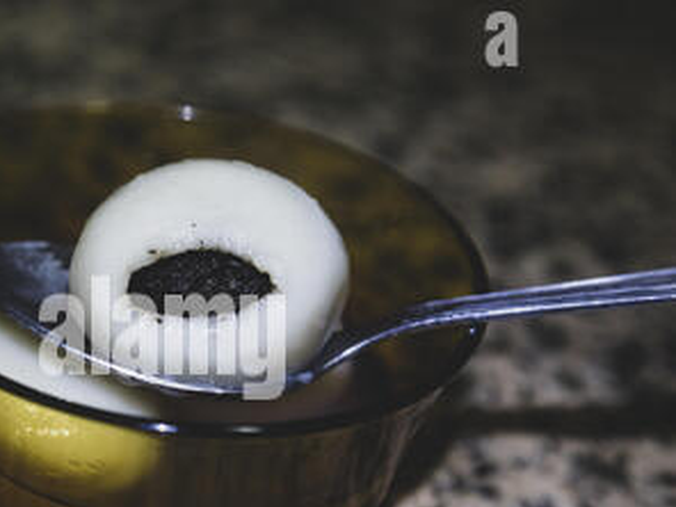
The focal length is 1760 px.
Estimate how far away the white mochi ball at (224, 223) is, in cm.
26.8
